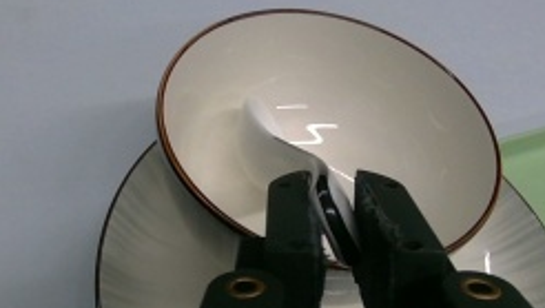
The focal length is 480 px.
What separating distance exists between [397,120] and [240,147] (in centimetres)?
6.6

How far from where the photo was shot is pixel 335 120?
0.21 metres

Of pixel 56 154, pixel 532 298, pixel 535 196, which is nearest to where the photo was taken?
pixel 532 298

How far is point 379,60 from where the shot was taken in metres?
0.20

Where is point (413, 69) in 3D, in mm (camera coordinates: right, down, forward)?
(57, -34, 193)

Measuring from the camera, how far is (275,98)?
0.665 feet

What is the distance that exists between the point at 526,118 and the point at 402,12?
0.382 ft

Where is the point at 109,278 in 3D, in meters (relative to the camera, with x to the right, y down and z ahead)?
(-0.053, 0.041, 0.156)

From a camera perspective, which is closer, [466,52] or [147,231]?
[147,231]

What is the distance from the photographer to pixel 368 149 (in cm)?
20.4

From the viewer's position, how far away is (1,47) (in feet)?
0.84

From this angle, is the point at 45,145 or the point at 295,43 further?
the point at 45,145

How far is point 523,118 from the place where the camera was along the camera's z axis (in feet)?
0.99

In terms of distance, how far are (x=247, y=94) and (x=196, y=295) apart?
81mm

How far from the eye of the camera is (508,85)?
0.32m

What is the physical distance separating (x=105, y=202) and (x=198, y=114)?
0.204ft

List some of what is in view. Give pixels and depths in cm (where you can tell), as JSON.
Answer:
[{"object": "bowl", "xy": [408, 116], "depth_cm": 19.5}, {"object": "plate", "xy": [153, 282], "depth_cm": 17.3}, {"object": "white spoon", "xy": [280, 147]}]

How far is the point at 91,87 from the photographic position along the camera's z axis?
0.25 meters
